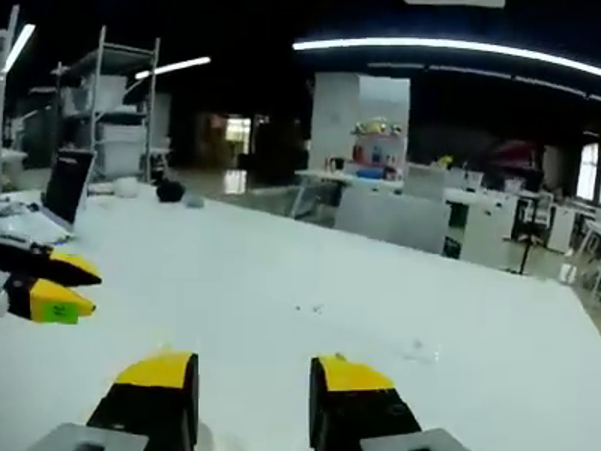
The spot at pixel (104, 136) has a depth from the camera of 88 in.
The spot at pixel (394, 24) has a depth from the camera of 120 in.
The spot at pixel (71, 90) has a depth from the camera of 100 in.
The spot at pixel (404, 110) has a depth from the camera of 153 in.
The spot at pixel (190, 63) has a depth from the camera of 192 in.
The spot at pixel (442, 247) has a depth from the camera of 43 in.
